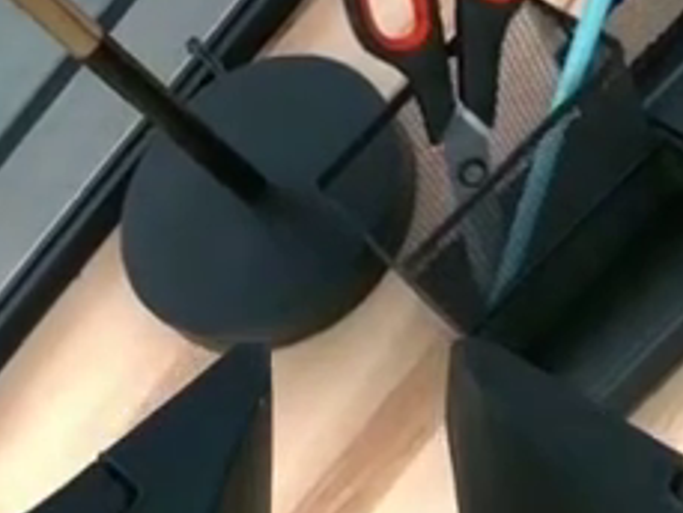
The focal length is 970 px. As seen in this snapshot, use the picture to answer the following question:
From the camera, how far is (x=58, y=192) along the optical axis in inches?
77.42

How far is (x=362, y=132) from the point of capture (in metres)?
0.43

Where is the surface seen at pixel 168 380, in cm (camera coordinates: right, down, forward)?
(-8.4, 6.0, 46.6)

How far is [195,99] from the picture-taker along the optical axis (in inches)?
19.95

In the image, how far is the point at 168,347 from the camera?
474 mm

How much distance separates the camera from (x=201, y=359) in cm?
46.3

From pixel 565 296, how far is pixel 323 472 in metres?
0.12

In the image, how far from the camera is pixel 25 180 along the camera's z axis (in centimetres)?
204.0

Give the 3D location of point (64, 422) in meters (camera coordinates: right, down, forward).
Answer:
(-0.141, 0.084, 0.484)

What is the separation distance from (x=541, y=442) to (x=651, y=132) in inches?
11.67

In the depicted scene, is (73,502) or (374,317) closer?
(73,502)

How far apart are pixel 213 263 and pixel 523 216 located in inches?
6.59

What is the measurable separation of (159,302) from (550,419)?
386 mm

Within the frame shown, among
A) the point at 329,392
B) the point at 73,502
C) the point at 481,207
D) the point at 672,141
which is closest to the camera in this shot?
the point at 73,502

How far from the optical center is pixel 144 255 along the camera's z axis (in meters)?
0.47

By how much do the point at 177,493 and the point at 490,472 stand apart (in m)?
0.03

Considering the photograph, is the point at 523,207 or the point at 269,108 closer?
the point at 523,207

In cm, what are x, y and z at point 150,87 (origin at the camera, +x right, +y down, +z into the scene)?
(-7.9, -6.9, 39.1)

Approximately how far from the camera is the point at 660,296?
368 millimetres

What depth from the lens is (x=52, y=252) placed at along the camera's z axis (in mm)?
519

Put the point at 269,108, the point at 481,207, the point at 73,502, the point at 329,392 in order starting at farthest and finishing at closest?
the point at 269,108
the point at 329,392
the point at 481,207
the point at 73,502

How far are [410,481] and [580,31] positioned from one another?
0.613ft

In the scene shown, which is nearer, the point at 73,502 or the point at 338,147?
the point at 73,502
